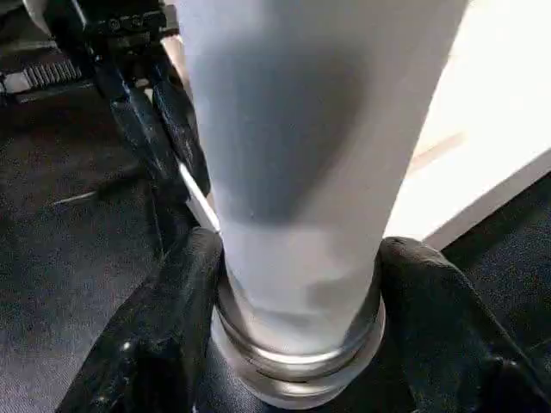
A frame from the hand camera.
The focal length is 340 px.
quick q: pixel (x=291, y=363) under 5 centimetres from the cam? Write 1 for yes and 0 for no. 0
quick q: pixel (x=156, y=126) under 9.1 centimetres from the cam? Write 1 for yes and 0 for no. 0
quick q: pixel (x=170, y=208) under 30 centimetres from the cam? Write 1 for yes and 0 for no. 1
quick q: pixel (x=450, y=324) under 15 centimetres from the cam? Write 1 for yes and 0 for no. 1
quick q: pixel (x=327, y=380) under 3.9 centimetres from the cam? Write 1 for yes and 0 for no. 0
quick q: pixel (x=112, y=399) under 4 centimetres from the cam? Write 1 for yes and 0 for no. 0
